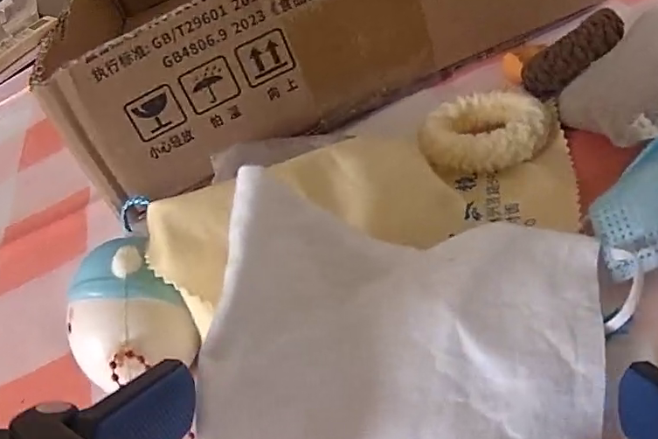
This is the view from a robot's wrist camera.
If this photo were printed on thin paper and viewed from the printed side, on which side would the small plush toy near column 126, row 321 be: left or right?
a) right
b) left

b

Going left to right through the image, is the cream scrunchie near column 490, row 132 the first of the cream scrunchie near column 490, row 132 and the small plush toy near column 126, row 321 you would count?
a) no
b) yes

a

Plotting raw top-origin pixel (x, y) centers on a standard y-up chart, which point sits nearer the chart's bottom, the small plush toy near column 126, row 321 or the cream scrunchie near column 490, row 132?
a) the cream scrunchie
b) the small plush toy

a

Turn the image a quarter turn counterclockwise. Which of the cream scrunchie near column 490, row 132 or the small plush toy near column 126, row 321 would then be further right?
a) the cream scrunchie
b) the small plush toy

b

